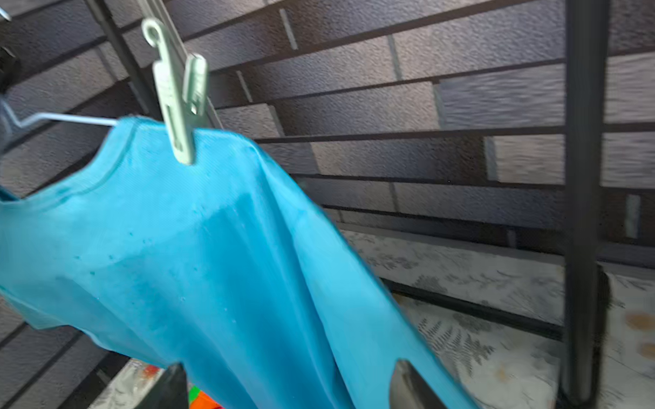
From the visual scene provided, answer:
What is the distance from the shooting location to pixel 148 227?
9.36 inches

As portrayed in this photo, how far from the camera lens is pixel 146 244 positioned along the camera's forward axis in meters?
0.242

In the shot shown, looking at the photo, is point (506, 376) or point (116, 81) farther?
point (116, 81)

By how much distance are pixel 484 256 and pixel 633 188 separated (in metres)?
0.219

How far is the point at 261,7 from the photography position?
0.641m

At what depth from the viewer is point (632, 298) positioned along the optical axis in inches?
21.87

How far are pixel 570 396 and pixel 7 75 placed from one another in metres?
0.608

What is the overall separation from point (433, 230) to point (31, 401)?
2.730 feet

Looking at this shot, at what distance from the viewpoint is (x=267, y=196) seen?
20.0 centimetres

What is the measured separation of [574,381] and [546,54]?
36.3 centimetres

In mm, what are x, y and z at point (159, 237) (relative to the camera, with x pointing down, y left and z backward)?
(21, 115, -237)

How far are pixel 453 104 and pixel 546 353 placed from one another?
1.138 ft

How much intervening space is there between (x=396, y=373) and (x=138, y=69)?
0.592m

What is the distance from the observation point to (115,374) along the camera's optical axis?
0.763 metres

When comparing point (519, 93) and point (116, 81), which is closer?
point (519, 93)

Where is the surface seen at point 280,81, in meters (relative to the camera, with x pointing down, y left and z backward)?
(-0.238, 0.098, -0.726)

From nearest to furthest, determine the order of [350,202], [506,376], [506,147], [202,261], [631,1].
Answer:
[202,261] < [631,1] < [506,376] < [506,147] < [350,202]

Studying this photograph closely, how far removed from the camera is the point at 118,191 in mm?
239

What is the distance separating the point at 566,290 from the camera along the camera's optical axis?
1.195 ft

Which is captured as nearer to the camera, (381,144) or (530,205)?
(530,205)

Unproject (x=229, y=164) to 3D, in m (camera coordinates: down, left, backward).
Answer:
(-0.022, 0.058, -0.207)

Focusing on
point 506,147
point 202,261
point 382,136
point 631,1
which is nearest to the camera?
point 202,261

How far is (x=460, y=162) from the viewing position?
652mm
